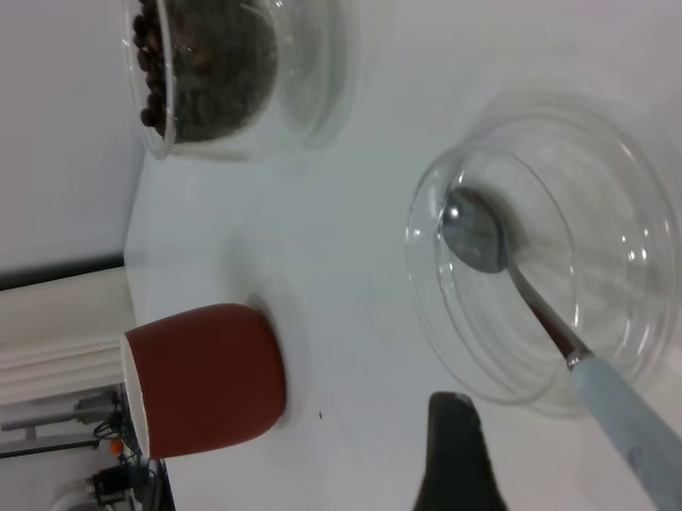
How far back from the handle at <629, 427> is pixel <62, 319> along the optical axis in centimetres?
around 86.0 centimetres
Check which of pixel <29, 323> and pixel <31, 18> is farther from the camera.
pixel <29, 323>
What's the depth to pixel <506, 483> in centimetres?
around 22.5 centimetres
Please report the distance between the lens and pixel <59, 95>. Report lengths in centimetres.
around 60.5 centimetres
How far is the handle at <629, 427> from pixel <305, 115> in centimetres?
around 24.0 centimetres
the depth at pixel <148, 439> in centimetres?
around 37.8 centimetres
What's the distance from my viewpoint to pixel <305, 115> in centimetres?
around 32.6 centimetres
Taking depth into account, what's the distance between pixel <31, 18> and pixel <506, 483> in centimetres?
around 48.6 centimetres
